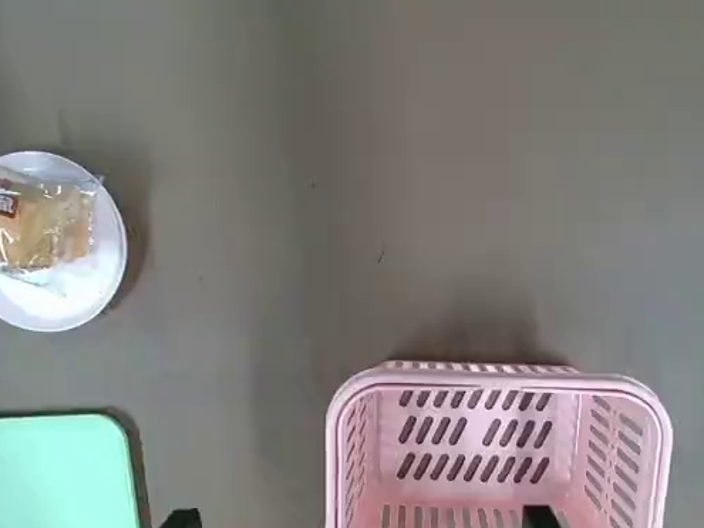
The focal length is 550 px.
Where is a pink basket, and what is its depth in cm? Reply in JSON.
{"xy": [441, 449], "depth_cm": 59.9}
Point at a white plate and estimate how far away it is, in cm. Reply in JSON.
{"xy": [23, 306], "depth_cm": 59.0}
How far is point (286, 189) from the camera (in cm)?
56.4
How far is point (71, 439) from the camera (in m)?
0.610
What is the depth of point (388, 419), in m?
0.595
